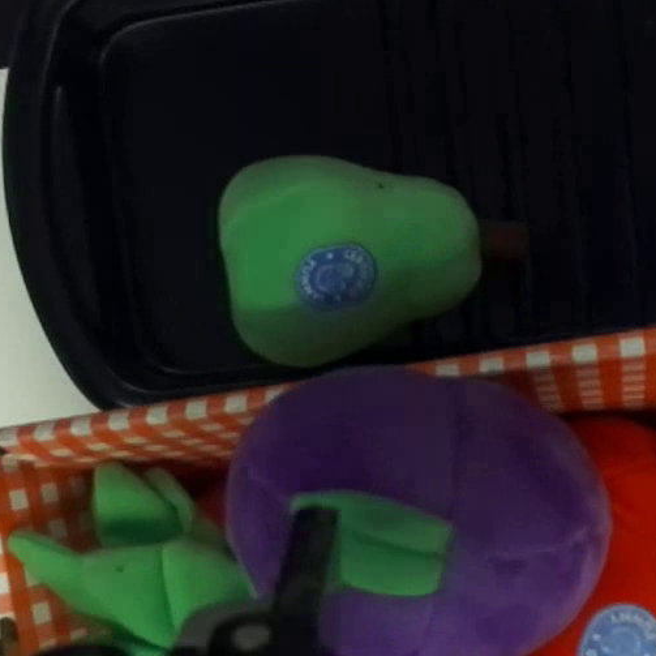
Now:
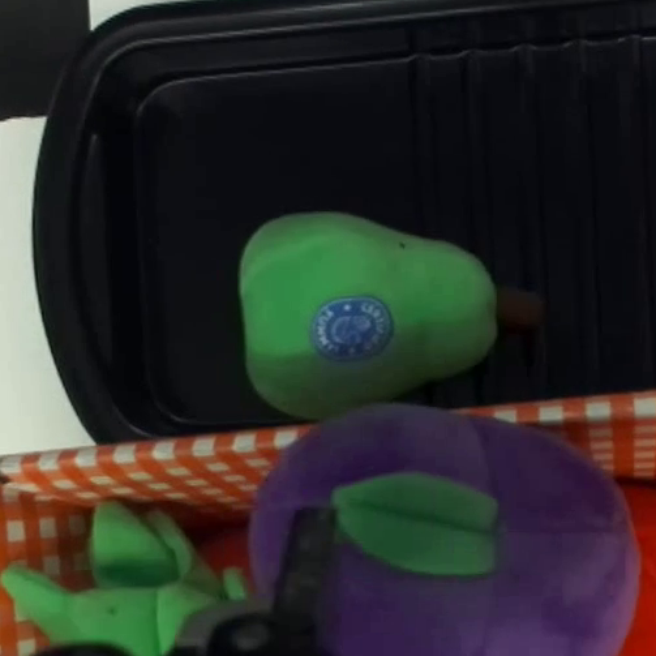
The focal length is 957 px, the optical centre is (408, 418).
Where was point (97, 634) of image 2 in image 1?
[106, 594]
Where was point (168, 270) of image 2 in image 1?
[147, 220]
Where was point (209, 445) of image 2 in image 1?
[201, 408]
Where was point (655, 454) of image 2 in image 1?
[643, 387]
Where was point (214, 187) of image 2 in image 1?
[185, 131]
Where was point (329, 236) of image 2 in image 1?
[306, 183]
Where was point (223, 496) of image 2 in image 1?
[219, 451]
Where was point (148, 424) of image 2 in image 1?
[140, 379]
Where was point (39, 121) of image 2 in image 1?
[1, 74]
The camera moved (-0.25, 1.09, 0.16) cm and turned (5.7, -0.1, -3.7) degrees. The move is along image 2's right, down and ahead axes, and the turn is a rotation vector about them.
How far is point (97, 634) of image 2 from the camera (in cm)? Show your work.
Match in image 1: (106, 594)
Lens distortion: small
Corrected for the turn = (106, 594) rotated by (-5.7, 0.1, 3.7) degrees = (87, 674)
Parallax in y = 674 − 634 = 40 px
Pixels from centre = 674 − 418 = 256 px
Depth = (focal length × move down − pixels from centre × move ahead) ÷ parallax = (957 × 1.09 − 256 × 0.16) ÷ 40 = (1043.13 − 40.96) ÷ 40 = 1002.17 ÷ 40 = 25.1 cm
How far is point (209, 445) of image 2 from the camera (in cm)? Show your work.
Match in image 1: (201, 408)
Lens distortion: small
Corrected for the turn = (201, 408) rotated by (-5.7, 0.1, 3.7) degrees = (200, 490)
Parallax in y = 490 − 445 = 45 px
Pixels from centre = 490 − 418 = 72 px
Depth = (focal length × move down − pixels from centre × move ahead) ÷ parallax = (957 × 1.09 − 72 × 0.16) ÷ 45 = (1043.13 − 11.52) ÷ 45 = 1031.61 ÷ 45 = 22.9 cm
